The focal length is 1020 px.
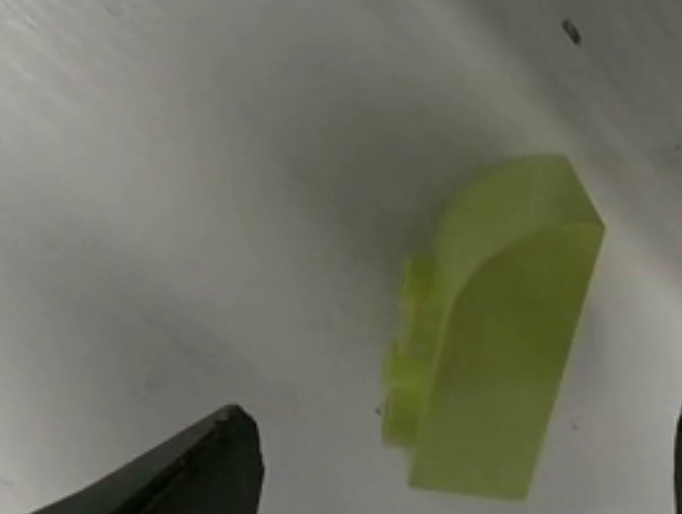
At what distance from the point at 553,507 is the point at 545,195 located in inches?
2.92

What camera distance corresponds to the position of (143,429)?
7.39 inches

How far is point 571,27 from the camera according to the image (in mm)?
156

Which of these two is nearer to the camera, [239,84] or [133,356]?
[239,84]

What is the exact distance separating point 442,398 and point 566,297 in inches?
0.94

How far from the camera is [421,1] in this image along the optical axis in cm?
15.5

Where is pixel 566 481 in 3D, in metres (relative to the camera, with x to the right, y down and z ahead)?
(0.044, 0.043, 0.191)

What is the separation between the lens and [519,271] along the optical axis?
13.9cm

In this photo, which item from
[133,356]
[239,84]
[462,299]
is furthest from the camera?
[133,356]

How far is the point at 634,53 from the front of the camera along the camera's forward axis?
6.19 inches

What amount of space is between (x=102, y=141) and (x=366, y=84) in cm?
4.2

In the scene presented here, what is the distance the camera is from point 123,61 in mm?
161

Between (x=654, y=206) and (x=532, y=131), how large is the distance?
25mm

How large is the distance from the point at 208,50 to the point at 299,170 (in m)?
0.02

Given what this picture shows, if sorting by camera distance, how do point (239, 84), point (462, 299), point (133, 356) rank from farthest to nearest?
point (133, 356) → point (239, 84) → point (462, 299)

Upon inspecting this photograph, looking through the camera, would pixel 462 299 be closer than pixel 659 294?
Yes

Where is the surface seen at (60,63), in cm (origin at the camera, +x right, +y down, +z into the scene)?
(-4.1, -2.9, 16.1)

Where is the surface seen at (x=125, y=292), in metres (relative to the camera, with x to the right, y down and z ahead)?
(-0.035, 0.006, 0.177)

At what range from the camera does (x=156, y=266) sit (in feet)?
0.57

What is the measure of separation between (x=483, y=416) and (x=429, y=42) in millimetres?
58

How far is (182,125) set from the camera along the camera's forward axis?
0.17m

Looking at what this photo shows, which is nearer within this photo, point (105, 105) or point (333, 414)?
point (105, 105)

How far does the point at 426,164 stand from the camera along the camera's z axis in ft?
0.54
